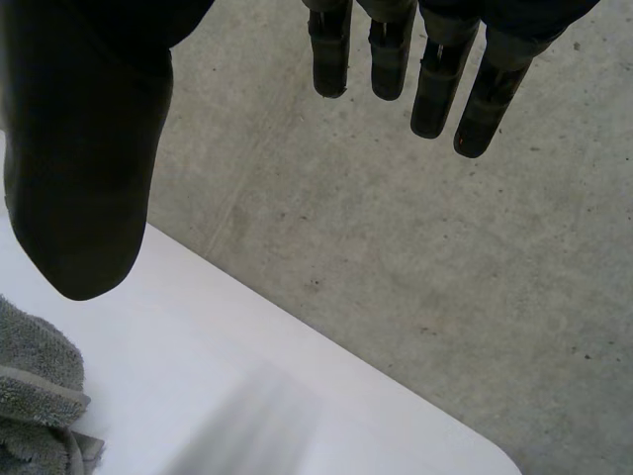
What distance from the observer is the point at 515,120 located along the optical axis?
59.2cm

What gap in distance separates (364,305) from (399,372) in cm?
13.5

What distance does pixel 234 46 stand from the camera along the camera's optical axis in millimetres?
682

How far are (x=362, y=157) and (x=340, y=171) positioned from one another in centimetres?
4.3

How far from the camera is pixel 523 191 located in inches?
23.75

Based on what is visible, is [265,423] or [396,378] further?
[396,378]

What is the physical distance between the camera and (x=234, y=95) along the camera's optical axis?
2.279ft

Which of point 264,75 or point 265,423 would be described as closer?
point 265,423

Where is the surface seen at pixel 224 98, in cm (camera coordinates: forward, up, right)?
(70.0, 24.5, -16.0)

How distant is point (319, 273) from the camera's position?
702 millimetres

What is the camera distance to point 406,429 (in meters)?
0.578

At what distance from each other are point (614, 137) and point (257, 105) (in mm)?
559

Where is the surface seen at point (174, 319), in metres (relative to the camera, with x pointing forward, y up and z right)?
(0.556, -0.121, -0.198)

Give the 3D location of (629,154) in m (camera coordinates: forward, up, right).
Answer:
(0.561, 0.115, 0.460)

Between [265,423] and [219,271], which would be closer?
[265,423]

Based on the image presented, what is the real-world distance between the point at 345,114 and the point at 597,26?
0.377 meters

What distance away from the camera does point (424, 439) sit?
57.4 cm

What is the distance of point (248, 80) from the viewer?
2.247 ft

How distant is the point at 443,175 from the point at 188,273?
1.505ft

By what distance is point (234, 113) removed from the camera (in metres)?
0.699

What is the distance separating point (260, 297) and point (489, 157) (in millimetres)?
455
